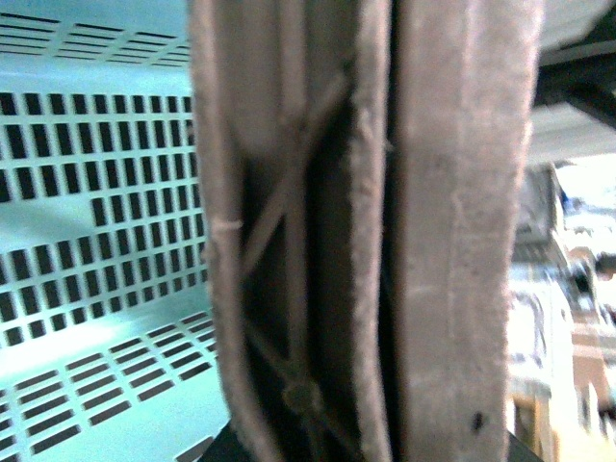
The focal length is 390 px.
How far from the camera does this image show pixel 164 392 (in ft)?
0.844

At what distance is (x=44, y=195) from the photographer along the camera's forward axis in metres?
0.259

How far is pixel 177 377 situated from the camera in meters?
0.270

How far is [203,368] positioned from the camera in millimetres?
280

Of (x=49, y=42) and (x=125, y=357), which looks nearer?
(x=49, y=42)

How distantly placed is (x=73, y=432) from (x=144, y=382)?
4.9 cm

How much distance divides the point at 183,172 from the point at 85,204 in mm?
81

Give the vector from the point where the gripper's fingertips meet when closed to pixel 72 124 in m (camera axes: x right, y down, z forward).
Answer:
(-0.171, -0.098, 0.161)

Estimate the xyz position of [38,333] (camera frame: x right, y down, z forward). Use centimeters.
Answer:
(-19.4, 7.0, 27.4)

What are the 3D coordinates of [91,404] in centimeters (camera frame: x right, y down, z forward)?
(-14.0, 11.0, 24.7)

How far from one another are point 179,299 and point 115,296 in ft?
0.174

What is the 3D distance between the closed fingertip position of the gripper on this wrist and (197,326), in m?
0.253

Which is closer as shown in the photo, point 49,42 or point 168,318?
point 49,42

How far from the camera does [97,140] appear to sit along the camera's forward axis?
27.5 cm

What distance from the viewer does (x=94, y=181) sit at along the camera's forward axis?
0.912 ft

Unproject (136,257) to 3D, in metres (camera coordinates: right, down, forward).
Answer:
(-0.140, 0.018, 0.313)

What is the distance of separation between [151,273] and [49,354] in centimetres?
9.1

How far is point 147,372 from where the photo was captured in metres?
0.275

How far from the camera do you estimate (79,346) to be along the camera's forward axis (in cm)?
28.9

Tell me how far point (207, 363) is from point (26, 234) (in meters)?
0.153

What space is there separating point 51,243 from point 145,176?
0.268 feet

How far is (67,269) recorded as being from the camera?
282mm

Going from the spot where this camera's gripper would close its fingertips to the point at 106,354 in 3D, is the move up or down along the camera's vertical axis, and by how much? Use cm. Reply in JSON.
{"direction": "down", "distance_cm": 7.0}

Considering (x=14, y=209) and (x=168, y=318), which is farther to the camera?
(x=168, y=318)
